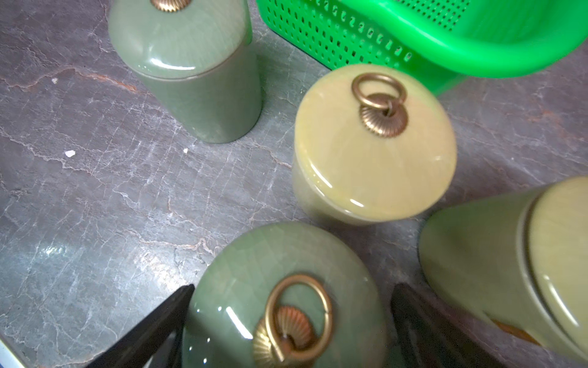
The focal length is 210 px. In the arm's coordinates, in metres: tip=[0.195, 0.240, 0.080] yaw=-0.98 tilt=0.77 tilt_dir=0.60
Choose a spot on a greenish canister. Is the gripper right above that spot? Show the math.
Greenish canister: pixel (284, 251)
Going straight down, the gripper lands at: (291, 298)
Offset right in the image ≈ -0.003 m
Offset up in the image ≈ 0.019 m
Image right, in the arm's axes = (cos(yaw), sin(yaw)) = (cos(-0.98), sin(-0.98)) = (0.557, -0.830)
Image up, in the arm's axes = (-sin(yaw), cos(yaw)) = (0.830, 0.557)
Move = offset right * image right + offset up * image up = -0.003 * (0.557, -0.830) + 0.019 * (0.830, 0.557) = (0.014, 0.013) m
New position = tip + move = (0.195, 0.240) + (0.014, 0.013) = (0.209, 0.253) m
Length of the move = sqrt(0.014^2 + 0.013^2) = 0.019 m
Lined up (within 0.02 m)? 0.019 < 0.02, so yes
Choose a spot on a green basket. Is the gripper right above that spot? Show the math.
Green basket: pixel (442, 40)
Going straight down, the gripper lands at: (291, 298)
Offset right in the image ≈ 0.073 m
Offset up in the image ≈ 0.112 m
Image right, in the arm's axes = (cos(yaw), sin(yaw)) = (cos(-0.98), sin(-0.98)) = (0.557, -0.830)
Image up, in the arm's axes = (-sin(yaw), cos(yaw)) = (0.830, 0.557)
Move = offset right * image right + offset up * image up = 0.073 * (0.557, -0.830) + 0.112 * (0.830, 0.557) = (0.134, 0.002) m
New position = tip + move = (0.195, 0.240) + (0.134, 0.002) = (0.329, 0.242) m
Length of the move = sqrt(0.134^2 + 0.002^2) = 0.134 m
Lined up (within 0.02 m)? 0.134 >= 0.02, so no
